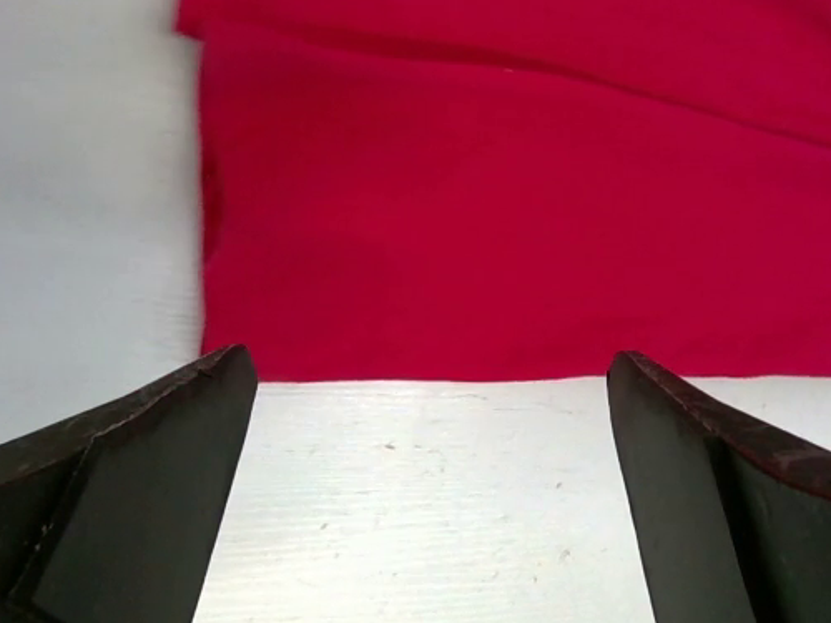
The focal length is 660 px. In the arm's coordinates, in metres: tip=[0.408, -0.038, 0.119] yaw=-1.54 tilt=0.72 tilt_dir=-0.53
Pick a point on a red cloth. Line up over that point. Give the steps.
Red cloth: pixel (527, 130)
Going straight down, the gripper lands at: (323, 267)
Offset right in the picture ≈ 0.080 m
Offset up in the picture ≈ 0.046 m
Picture right, in the arm's axes = (cos(yaw), sin(yaw)) = (cos(-1.54), sin(-1.54)) = (0.031, -1.000)
Picture up, in the arm's axes = (-sin(yaw), cos(yaw)) = (1.000, 0.031)
Move = offset right × picture right + offset up × picture up = 0.080 × (0.031, -1.000) + 0.046 × (1.000, 0.031) = (0.048, -0.079) m
Target = tip + move = (0.408, -0.038) + (0.048, -0.079) = (0.456, -0.117) m
Length of the move = √(0.048² + (-0.079)²) = 0.092 m
Lined up to begin with (within 0.02 m)? 0.092 ≥ 0.02, so no
